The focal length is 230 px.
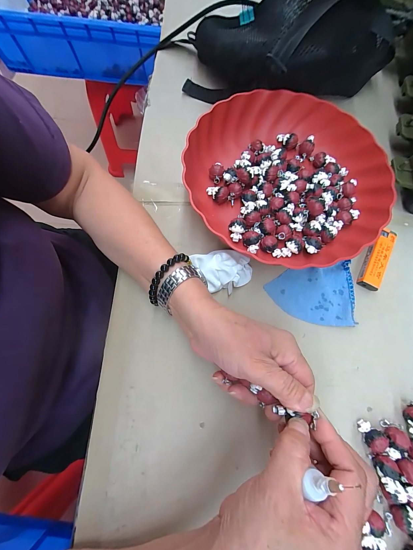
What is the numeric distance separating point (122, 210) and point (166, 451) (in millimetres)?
258

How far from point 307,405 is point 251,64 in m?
0.398

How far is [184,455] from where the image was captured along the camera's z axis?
235 mm

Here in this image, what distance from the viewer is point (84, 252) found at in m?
0.357

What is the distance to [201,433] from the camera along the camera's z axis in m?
0.240

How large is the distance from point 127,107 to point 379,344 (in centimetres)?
133.9

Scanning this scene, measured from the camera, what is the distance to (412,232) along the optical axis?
12.48 inches

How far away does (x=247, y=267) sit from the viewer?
0.909 ft

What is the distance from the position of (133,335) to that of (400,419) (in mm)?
307

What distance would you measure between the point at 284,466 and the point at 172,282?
0.160m

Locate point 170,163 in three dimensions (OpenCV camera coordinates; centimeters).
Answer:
(-5.0, -15.7, 32.7)

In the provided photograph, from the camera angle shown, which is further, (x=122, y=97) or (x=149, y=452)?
(x=122, y=97)

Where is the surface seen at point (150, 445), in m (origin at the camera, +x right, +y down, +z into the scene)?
(-0.057, 0.173, 0.237)

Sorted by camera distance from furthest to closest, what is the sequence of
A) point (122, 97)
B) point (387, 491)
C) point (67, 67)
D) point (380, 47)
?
point (122, 97)
point (67, 67)
point (380, 47)
point (387, 491)

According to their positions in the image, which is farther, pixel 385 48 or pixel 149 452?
pixel 385 48

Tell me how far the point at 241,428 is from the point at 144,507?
116 millimetres

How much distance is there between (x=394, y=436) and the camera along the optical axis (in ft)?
0.779

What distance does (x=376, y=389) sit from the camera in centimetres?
26.3

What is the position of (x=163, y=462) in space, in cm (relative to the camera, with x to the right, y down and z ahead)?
(-4.3, 18.7, 23.2)

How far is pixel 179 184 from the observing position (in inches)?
12.30

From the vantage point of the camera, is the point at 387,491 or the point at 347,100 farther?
the point at 347,100

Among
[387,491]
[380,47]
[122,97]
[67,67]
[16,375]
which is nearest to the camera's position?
[16,375]

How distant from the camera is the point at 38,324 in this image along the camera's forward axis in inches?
8.16
